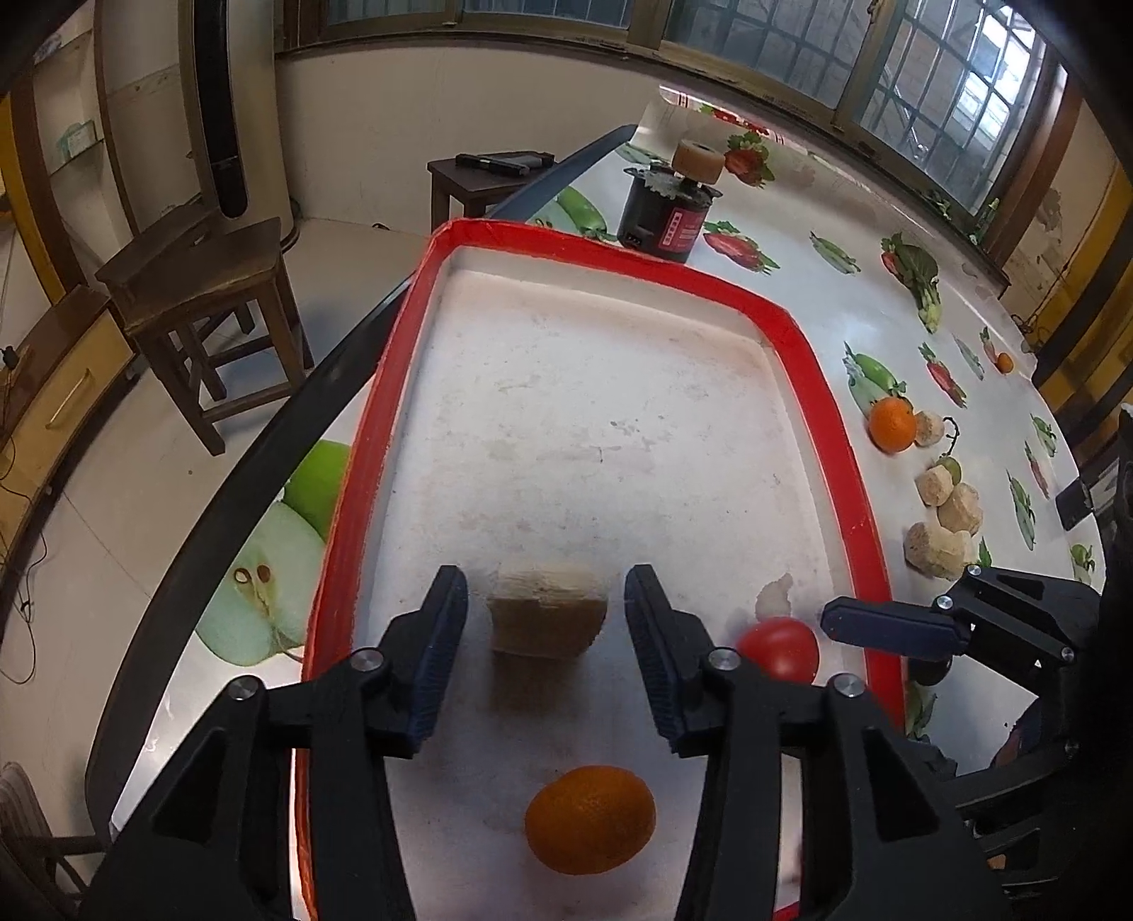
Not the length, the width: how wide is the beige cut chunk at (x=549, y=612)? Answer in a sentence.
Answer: I'd say 1.2 inches.
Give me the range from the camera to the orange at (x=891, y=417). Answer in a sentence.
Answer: It's 8.2 inches away.
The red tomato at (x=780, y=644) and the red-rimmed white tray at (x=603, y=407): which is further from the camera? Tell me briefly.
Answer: The red-rimmed white tray, by depth.
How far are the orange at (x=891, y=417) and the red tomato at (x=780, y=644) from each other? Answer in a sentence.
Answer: It comes to 7.4 inches.
